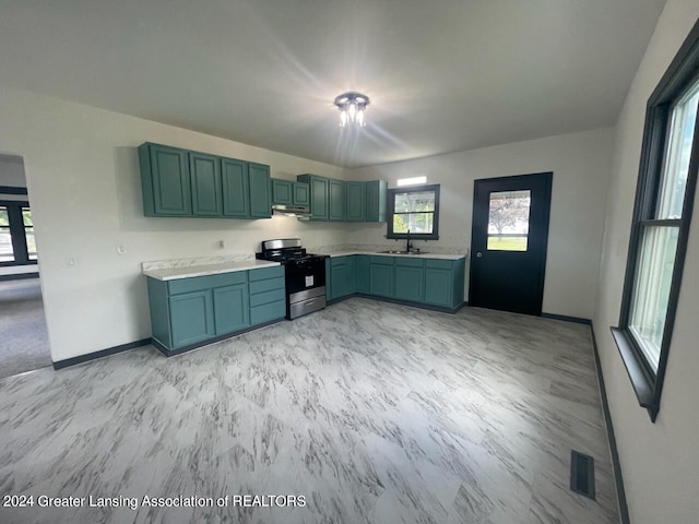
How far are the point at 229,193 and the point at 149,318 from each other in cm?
184

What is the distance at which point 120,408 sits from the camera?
2.22 m

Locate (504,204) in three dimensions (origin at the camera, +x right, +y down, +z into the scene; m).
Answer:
(2.44, -0.91, 4.40)

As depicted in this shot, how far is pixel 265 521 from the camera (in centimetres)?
138

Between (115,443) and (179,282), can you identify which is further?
(179,282)

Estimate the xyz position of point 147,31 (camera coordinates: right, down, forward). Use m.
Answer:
(-1.29, -1.48, 1.79)

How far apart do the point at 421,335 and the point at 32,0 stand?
13.7ft

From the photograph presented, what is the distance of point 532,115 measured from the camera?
124 inches

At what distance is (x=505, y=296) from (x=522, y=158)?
2126 millimetres

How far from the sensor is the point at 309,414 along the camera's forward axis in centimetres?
214

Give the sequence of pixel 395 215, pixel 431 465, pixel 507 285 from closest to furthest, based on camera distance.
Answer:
pixel 431 465 → pixel 507 285 → pixel 395 215

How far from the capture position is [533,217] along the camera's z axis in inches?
164

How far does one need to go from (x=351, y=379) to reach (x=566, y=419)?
1685mm

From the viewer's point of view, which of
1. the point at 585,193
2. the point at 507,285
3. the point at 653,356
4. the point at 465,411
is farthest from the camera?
the point at 507,285

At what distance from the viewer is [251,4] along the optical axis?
158 cm

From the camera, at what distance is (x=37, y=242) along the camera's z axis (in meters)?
2.68

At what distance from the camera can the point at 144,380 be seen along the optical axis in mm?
2631

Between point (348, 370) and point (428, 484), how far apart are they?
1323mm

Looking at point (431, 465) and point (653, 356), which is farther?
point (431, 465)

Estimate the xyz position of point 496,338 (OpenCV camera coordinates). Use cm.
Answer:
(184, 96, 349)

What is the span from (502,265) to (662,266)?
3086mm

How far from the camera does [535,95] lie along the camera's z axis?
2.67 meters

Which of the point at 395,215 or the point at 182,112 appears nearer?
the point at 182,112
